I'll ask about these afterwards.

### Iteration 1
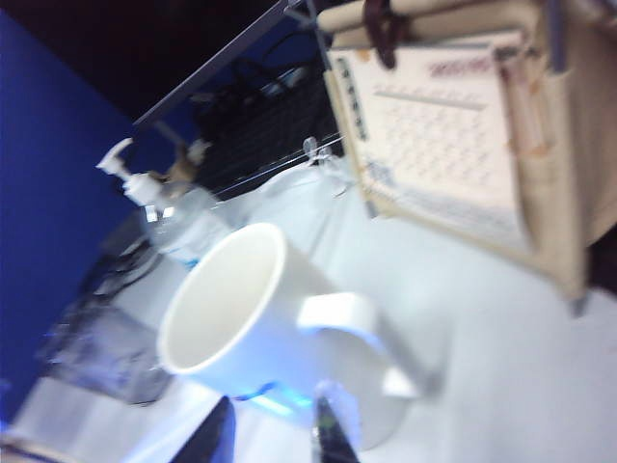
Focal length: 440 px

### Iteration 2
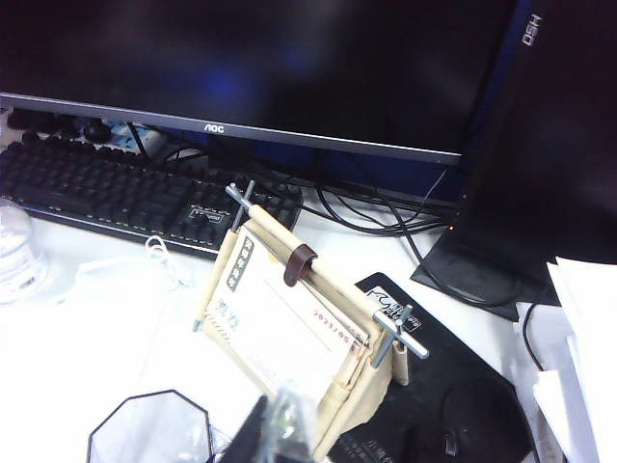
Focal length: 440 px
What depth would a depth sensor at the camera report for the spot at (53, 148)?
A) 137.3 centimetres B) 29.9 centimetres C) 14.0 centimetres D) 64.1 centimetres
D) 64.1 centimetres
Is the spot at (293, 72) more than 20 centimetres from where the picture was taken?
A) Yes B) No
A) Yes
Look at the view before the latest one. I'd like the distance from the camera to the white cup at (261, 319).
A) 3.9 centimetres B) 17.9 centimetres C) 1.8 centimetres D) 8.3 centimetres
B) 17.9 centimetres
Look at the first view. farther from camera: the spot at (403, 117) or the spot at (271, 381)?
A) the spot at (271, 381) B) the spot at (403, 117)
B) the spot at (403, 117)
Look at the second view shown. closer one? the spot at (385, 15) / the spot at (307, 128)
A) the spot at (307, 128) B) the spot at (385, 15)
B) the spot at (385, 15)
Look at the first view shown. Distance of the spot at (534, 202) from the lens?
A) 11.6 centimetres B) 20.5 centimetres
B) 20.5 centimetres
